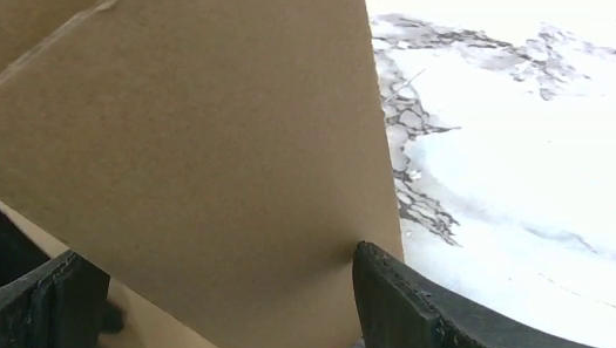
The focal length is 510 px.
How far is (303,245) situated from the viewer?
136mm

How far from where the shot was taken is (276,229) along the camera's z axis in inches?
4.87

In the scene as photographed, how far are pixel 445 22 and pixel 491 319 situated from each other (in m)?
0.221

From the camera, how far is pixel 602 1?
0.864ft

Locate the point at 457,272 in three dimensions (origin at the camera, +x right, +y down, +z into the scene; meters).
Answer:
(0.061, 0.041, 0.218)

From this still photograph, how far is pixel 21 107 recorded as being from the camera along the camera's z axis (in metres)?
0.068

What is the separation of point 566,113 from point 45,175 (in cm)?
22.7

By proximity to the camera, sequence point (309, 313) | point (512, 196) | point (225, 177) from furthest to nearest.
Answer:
1. point (512, 196)
2. point (309, 313)
3. point (225, 177)

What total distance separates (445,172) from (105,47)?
0.194m

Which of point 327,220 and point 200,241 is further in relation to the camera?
point 327,220

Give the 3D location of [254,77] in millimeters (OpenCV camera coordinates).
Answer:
(-10, -17, 90)

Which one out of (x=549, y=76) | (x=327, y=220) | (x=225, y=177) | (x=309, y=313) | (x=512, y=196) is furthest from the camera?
(x=549, y=76)

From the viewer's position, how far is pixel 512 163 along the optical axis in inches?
9.26

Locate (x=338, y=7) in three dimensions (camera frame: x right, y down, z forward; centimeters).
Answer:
(0.5, -2.9, 9.2)

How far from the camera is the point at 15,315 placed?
8.6cm

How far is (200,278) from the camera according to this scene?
0.390 ft

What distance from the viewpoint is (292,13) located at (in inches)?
3.40

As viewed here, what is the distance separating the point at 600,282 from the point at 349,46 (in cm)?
15.9

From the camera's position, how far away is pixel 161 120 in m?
0.083

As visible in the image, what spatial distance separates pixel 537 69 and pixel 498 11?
0.043 metres

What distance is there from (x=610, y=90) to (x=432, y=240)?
10.3 centimetres

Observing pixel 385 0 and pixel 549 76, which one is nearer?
pixel 549 76

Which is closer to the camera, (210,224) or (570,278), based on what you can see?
(210,224)
